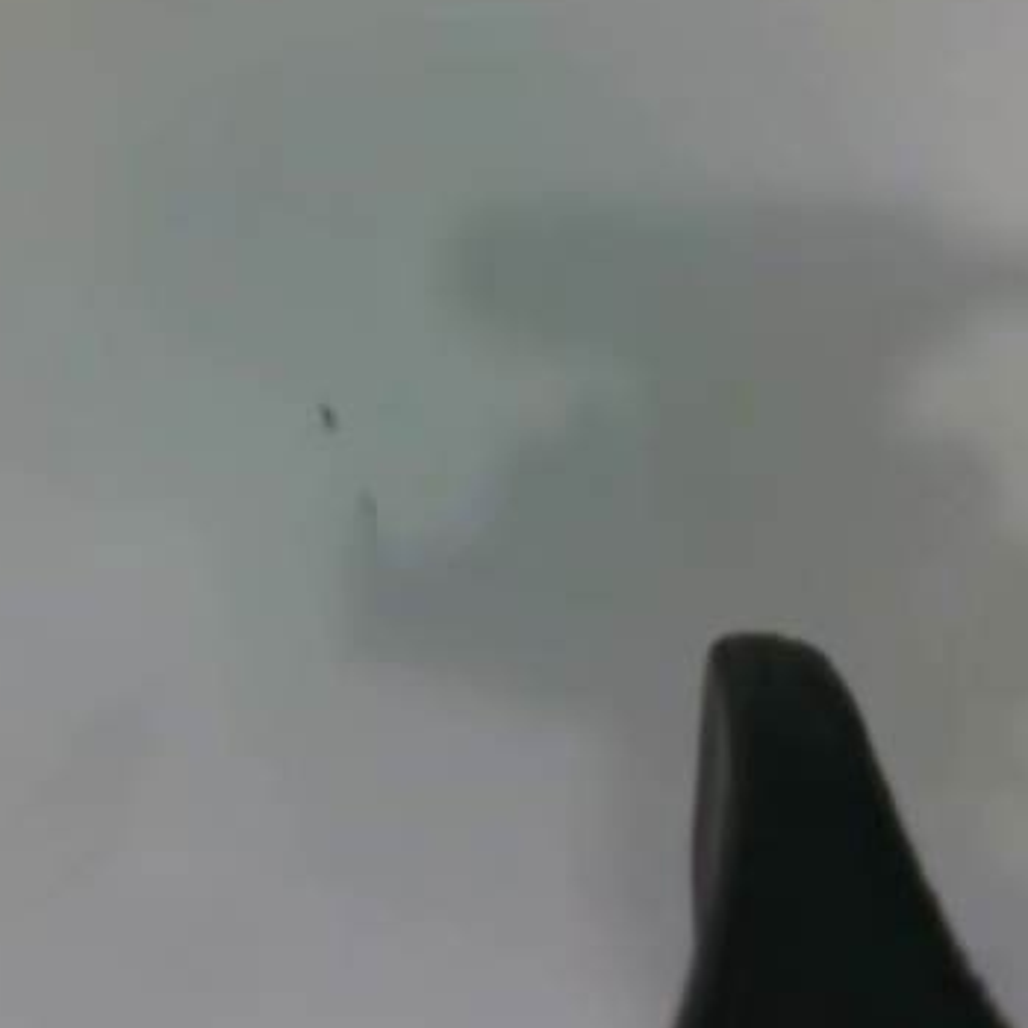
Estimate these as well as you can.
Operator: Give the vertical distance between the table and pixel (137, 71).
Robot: 0.000m
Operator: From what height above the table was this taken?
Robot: 0.386m
